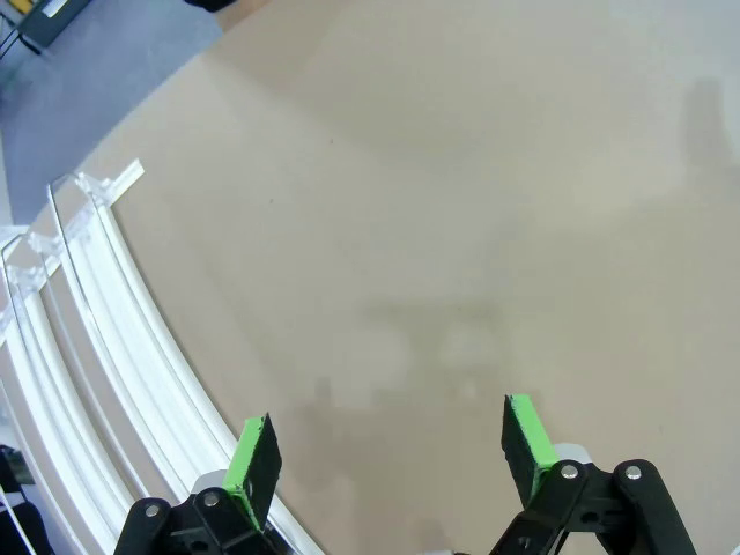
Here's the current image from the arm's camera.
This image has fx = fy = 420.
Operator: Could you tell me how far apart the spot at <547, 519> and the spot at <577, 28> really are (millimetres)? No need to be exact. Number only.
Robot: 334
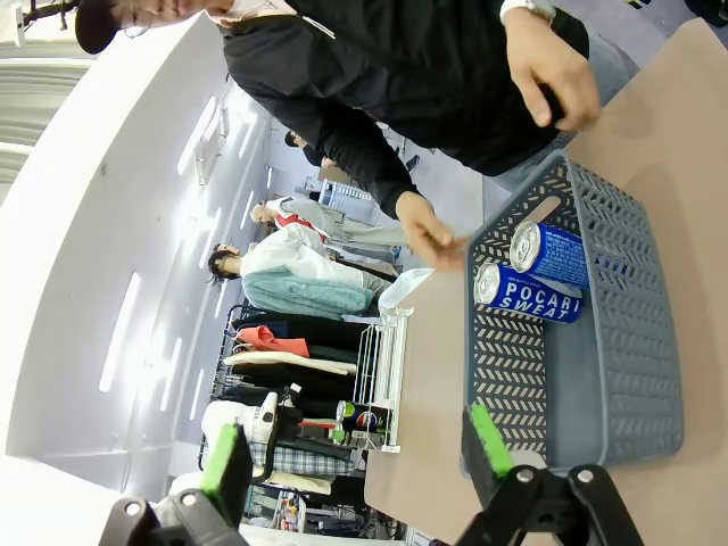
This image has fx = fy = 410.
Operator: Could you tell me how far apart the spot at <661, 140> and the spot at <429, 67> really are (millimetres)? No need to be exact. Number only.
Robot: 360
